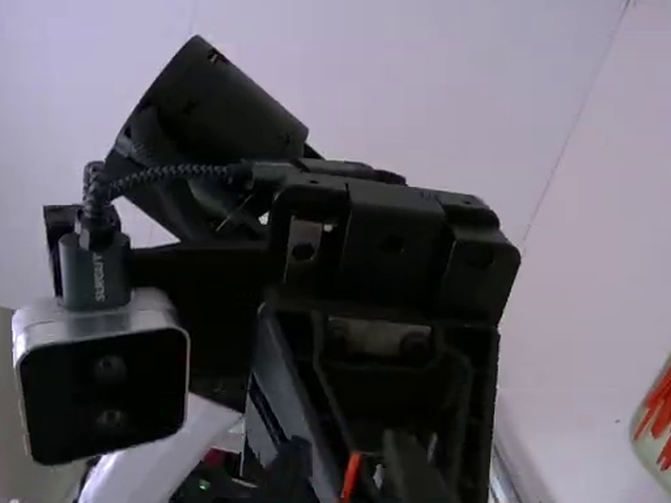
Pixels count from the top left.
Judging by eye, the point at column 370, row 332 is 5.3in from the camera.
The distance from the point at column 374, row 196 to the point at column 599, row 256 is 23.9in.
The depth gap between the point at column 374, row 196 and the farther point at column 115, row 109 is 25.0in.
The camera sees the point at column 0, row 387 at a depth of 122.5in.
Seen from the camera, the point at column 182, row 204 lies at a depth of 8.2in.
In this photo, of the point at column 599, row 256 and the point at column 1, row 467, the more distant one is the point at column 1, row 467.
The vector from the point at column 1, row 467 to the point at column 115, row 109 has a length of 138.5in.
